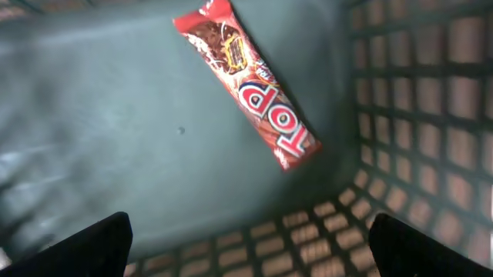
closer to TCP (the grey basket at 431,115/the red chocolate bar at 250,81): red chocolate bar
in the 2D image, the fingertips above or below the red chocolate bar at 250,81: below
